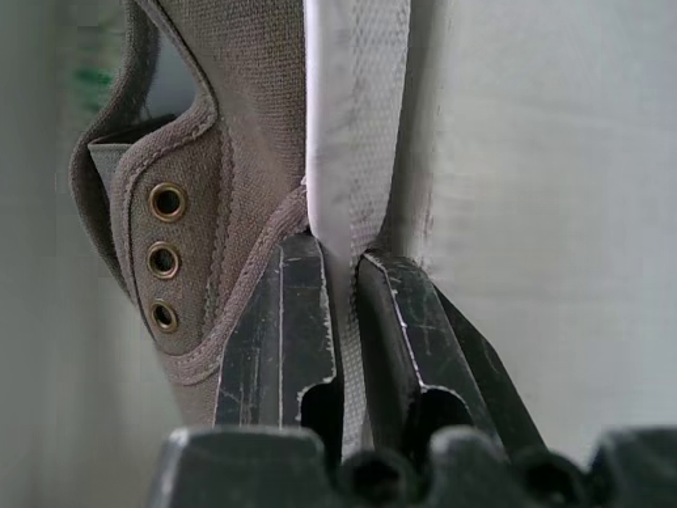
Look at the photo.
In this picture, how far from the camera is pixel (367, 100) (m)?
About 0.08 metres from the camera.
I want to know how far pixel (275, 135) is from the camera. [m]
Depth: 0.10 metres.
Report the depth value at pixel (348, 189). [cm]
The depth is 9 centimetres.
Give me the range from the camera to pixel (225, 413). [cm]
6 centimetres or so.
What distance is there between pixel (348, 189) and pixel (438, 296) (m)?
It comes to 0.02 metres.
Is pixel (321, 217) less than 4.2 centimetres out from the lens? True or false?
false
